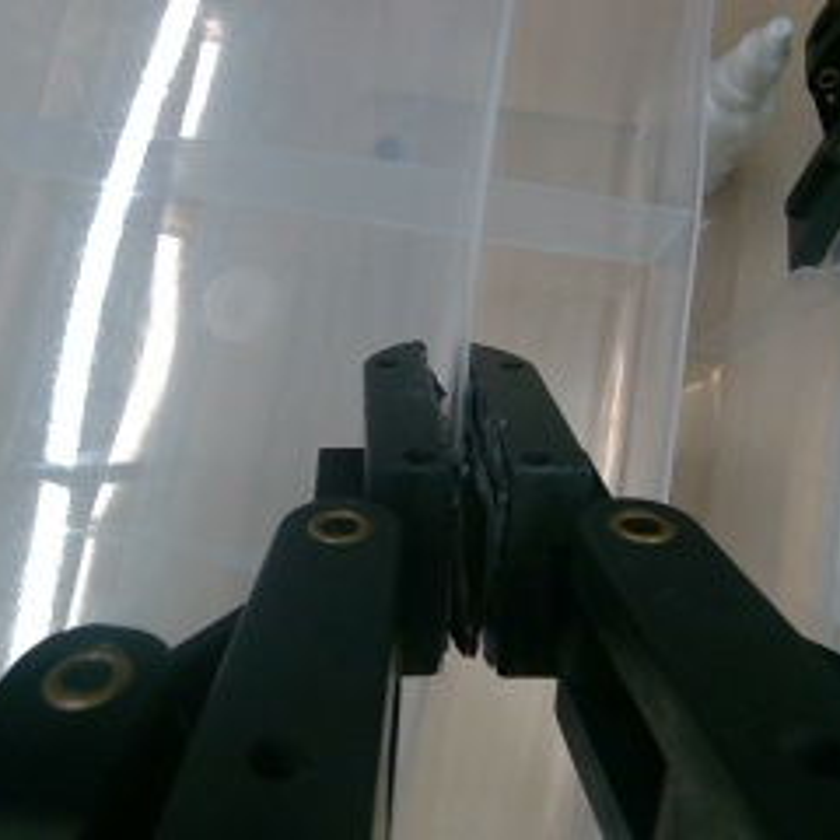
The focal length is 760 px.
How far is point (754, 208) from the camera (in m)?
0.31
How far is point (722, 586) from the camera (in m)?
0.07
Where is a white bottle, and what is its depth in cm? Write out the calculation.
Location: (747, 71)
Edge pixels: (707, 93), (770, 111)
Size in the image = sqrt((770 - 707)^2 + (111 - 93)^2) = 66 px
Actual size: about 2.2 cm
Depth = focal length * actual size / size in the image = 760 * 2.2 / 66 = 25.3 cm
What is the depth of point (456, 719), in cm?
28.4
